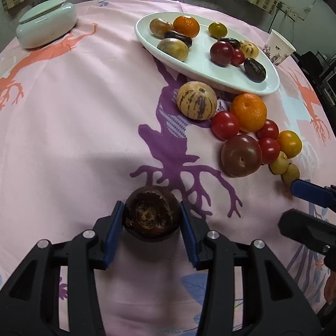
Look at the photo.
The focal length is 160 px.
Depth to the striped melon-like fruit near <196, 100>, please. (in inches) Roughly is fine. around 5 in
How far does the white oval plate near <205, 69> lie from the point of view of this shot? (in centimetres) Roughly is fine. around 18 cm
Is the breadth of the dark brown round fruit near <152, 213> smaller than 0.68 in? no
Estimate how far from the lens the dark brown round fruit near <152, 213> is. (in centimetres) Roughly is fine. around 10 cm
